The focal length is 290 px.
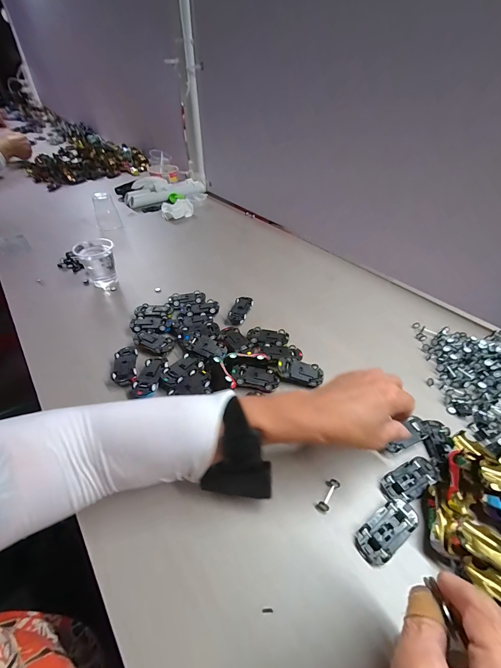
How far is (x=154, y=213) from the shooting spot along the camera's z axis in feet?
2.597

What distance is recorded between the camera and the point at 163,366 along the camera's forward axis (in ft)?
1.291

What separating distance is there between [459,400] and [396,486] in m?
0.164

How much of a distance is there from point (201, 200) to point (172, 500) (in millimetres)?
796

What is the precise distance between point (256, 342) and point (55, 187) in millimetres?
896

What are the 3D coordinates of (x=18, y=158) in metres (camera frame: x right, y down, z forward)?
(-0.826, -0.624, 1.026)

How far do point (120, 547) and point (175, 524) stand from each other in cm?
4.9

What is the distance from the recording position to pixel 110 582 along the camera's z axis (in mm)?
247

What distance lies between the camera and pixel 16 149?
102.5 cm

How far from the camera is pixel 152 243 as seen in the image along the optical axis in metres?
0.693

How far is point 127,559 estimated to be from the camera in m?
0.257

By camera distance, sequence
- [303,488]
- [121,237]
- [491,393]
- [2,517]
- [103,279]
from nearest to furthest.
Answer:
[2,517] < [303,488] < [491,393] < [103,279] < [121,237]

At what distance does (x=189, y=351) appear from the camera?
0.417 meters

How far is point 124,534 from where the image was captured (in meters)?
0.265

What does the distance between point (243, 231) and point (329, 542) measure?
26.14 inches

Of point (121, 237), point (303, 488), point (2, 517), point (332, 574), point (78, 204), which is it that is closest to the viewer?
point (2, 517)

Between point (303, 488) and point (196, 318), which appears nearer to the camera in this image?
point (303, 488)

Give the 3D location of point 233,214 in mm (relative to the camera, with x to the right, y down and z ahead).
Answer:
(-47, -336, 814)

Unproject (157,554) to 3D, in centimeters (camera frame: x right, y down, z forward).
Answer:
(-8.5, 20.1, 26.4)

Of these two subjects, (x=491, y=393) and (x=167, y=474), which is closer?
(x=167, y=474)

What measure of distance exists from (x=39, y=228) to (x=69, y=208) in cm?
10.6

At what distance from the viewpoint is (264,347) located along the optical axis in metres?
0.429

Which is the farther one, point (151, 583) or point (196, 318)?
point (196, 318)
